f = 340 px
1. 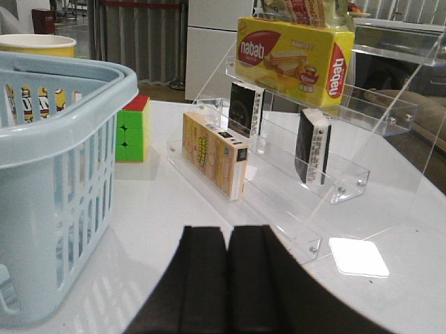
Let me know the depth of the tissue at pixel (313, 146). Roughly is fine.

37 centimetres

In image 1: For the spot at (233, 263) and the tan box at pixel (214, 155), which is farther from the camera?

the tan box at pixel (214, 155)

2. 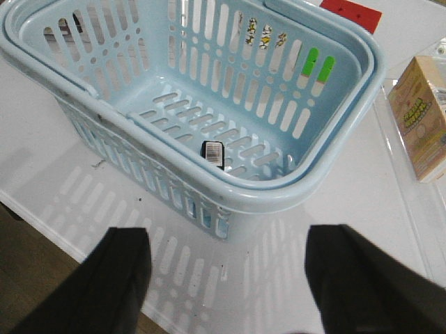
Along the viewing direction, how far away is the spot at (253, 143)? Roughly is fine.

47 centimetres

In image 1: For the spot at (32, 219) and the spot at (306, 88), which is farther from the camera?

the spot at (306, 88)

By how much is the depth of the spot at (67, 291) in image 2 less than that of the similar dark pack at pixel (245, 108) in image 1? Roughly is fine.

42 centimetres

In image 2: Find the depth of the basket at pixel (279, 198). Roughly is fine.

22 centimetres

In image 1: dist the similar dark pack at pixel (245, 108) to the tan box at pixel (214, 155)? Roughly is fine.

8 centimetres

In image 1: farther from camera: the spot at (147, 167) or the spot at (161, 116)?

the spot at (161, 116)

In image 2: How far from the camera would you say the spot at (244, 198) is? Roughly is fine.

22 centimetres

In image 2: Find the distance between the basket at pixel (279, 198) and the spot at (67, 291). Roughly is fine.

16 centimetres

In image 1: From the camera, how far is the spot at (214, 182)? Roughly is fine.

51 centimetres

